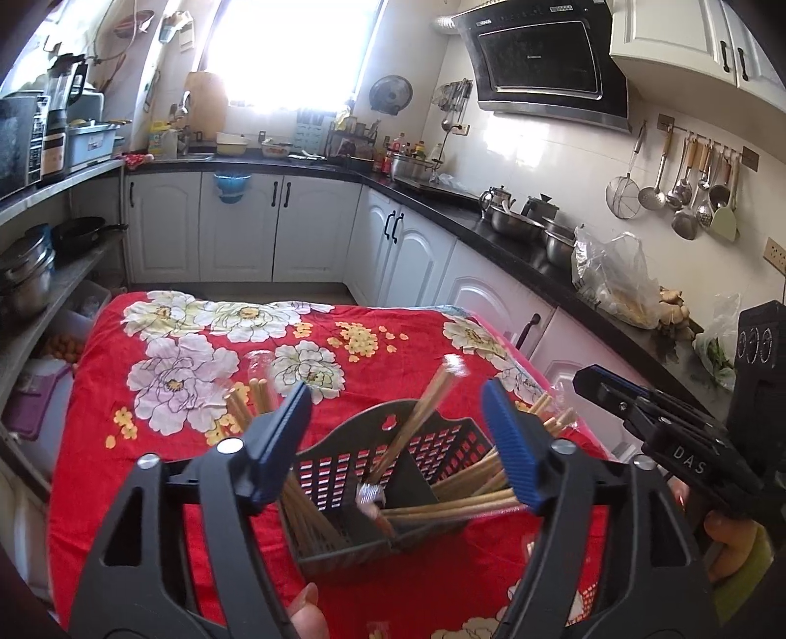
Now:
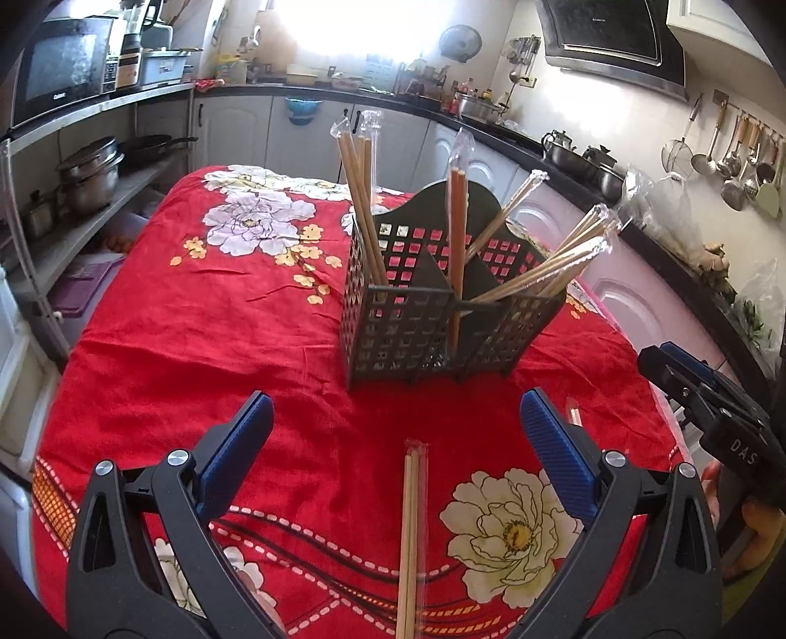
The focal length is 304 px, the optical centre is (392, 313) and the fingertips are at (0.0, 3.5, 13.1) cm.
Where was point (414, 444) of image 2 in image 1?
[375, 625]
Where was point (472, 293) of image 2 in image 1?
[403, 500]
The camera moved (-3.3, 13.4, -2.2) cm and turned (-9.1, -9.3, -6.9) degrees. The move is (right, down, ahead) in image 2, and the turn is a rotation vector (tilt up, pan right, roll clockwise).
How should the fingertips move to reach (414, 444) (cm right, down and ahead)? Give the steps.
In image 1: (375, 625)
Lens distortion: too large to triangulate
Depth ~ 21.6 cm
Right of the camera ~ 1.7 cm
Down from the camera ~ 10.0 cm
Offset = (right, down, depth) - fingertips = (1.7, 10.0, 21.6) - (0.0, 3.5, 13.1) = (1.7, 6.5, 8.5) cm
Would closing now pinch that exact spot? no
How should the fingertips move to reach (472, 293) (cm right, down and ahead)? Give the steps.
In image 1: (403, 500)
Lens distortion: too large to triangulate
Depth ~ 25.4 cm
Right of the camera ~ 6.9 cm
Down from the camera ~ -1.8 cm
Offset = (right, down, depth) - fingertips = (6.9, -1.8, 25.4) - (0.0, 3.5, 13.1) = (6.9, -5.3, 12.3) cm
Would closing now pinch that exact spot? no
